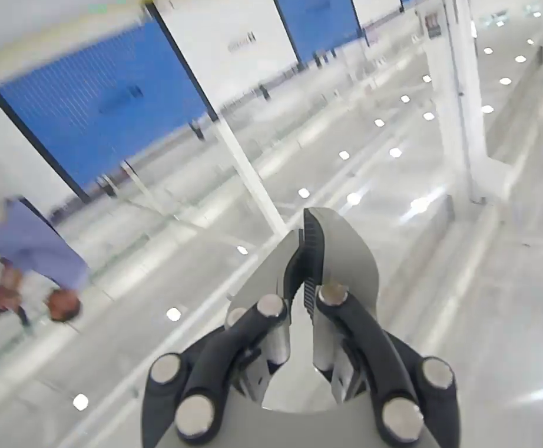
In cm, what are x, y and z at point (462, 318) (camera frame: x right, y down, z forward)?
(275.0, 134.8, 372.3)

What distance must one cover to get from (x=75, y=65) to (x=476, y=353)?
5356 mm

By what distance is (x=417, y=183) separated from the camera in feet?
16.62

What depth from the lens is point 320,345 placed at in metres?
0.09

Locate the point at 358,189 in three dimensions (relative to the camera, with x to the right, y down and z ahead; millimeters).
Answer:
(1783, -677, 5372)

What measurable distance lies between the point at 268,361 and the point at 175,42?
344.2cm

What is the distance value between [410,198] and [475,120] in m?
1.69

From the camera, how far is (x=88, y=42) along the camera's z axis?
7.966 feet

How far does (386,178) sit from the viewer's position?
17.709ft

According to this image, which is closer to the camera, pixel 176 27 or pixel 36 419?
pixel 176 27

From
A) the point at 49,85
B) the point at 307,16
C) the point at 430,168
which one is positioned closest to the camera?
the point at 49,85

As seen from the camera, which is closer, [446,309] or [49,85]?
[49,85]

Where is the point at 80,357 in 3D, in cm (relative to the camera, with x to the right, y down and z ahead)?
(-304.3, 213.4, 458.5)

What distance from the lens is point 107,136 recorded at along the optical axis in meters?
2.61

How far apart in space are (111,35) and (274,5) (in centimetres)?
196.5

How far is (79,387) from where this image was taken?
4291mm

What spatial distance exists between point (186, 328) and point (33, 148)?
3.06 meters

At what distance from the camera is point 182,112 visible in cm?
298.5

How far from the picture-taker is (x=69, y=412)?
4.10 meters

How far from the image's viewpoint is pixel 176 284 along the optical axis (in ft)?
16.47

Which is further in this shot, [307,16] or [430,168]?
[430,168]

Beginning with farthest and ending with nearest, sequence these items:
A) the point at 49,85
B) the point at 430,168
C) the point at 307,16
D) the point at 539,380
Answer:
1. the point at 430,168
2. the point at 307,16
3. the point at 539,380
4. the point at 49,85

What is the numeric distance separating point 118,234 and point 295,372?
145.93 inches
